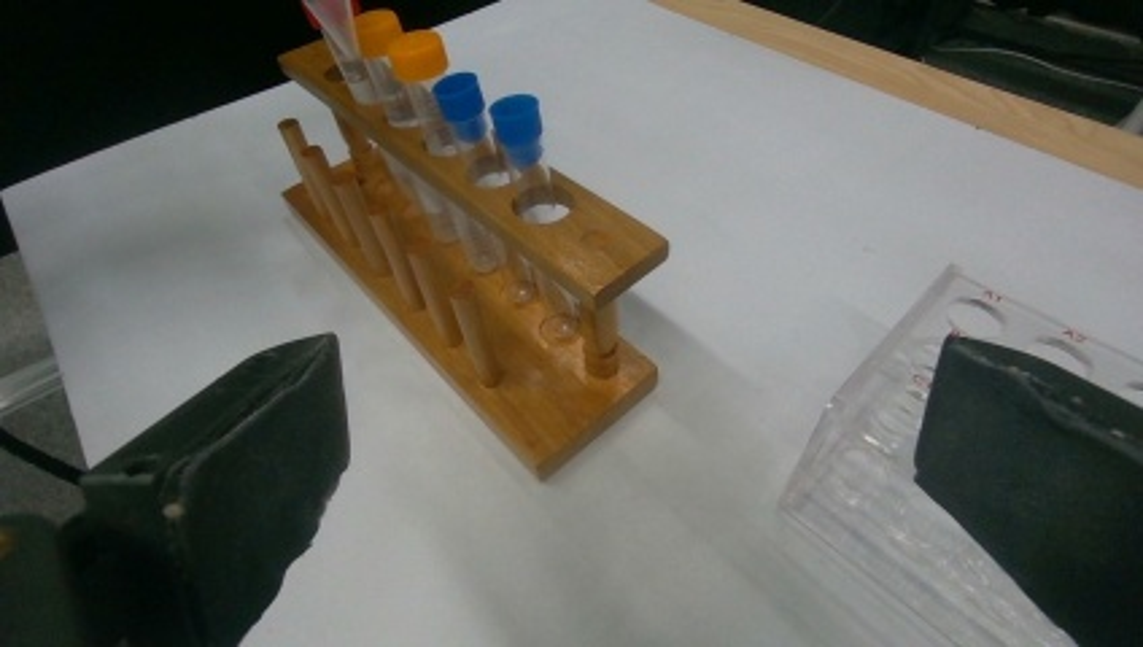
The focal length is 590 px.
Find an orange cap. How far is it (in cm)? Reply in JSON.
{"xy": [419, 57], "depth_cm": 21.0}
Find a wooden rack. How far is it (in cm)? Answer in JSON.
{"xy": [548, 389], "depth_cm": 24.4}
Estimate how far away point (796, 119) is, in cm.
39.0
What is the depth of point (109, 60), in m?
0.517
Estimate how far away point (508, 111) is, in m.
0.186
